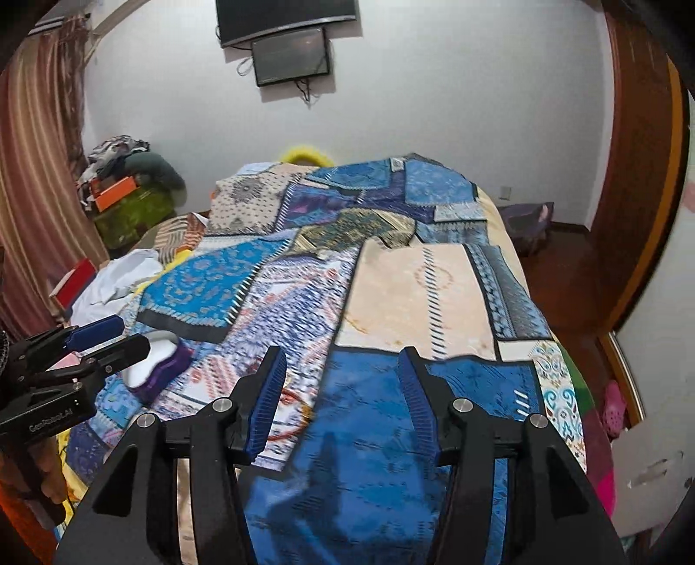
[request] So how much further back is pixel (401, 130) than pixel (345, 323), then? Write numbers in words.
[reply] ninety-eight centimetres
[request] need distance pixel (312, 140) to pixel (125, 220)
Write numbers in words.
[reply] one hundred twenty-three centimetres
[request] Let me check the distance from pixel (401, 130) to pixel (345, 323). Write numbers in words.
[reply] one hundred thirty-seven centimetres
